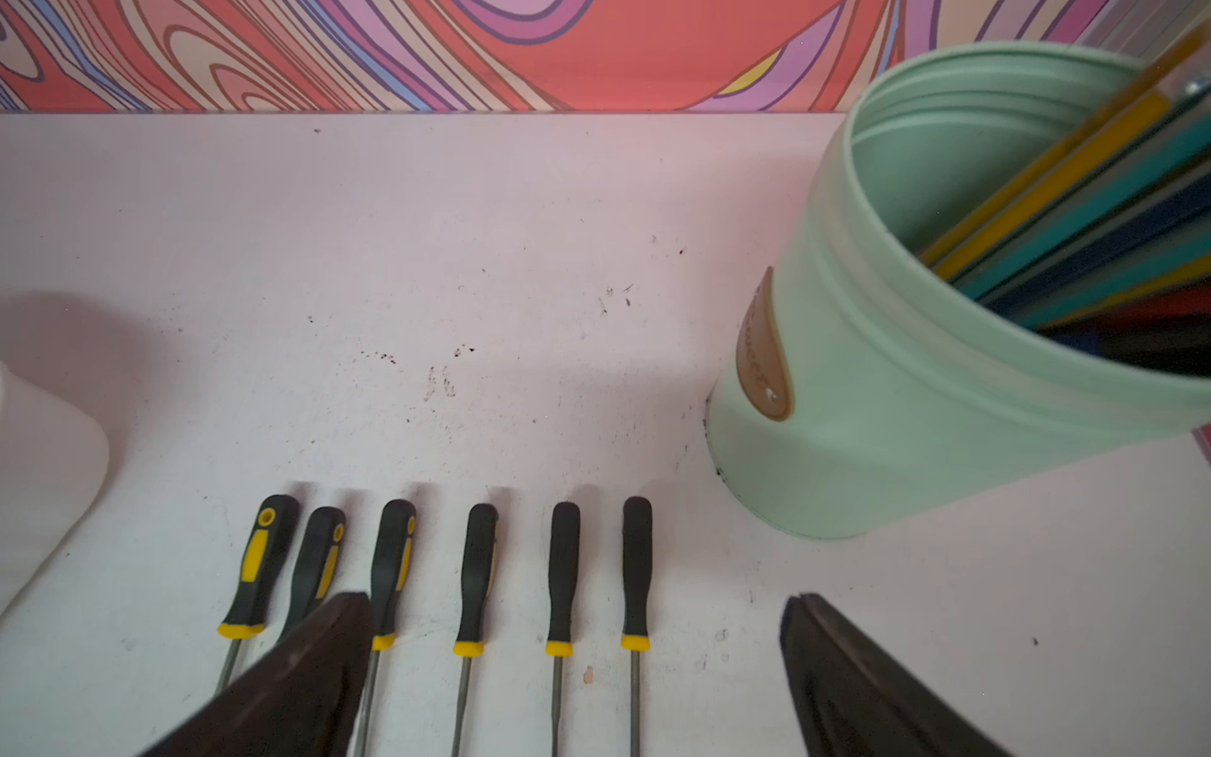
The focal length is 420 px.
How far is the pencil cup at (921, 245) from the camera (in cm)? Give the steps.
True size ≈ 11.9 cm
Opposite edges: (884, 76), (977, 491)
Apparent size = √((977 - 884)² + (491 - 76)²) = 425 px
Distance from the camera = focal length × true size / apparent size = 420 × 11.9 / 425 = 11.8 cm
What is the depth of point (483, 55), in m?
0.381
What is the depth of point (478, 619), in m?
0.197
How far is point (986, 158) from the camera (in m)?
0.143
